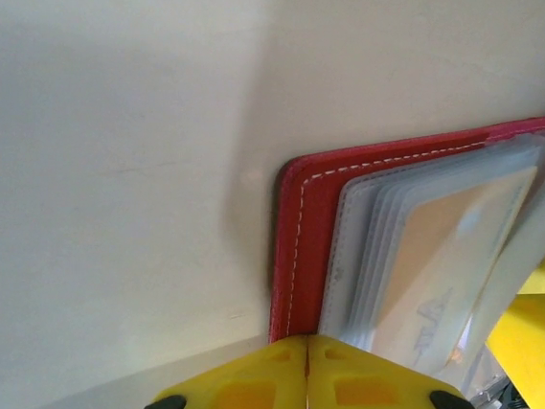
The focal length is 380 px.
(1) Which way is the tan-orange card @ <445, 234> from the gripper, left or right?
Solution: right
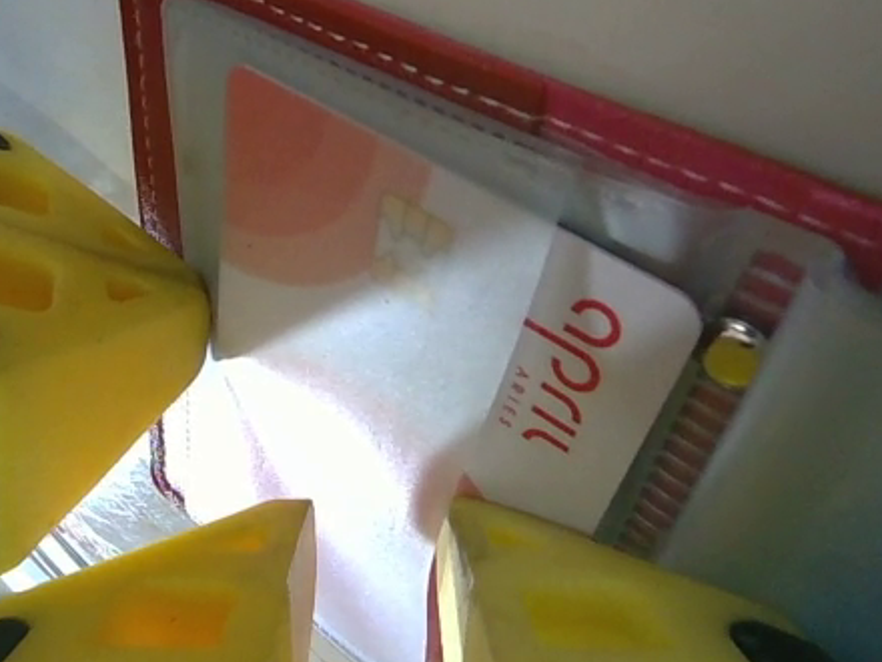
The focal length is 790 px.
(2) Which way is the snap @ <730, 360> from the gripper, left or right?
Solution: right
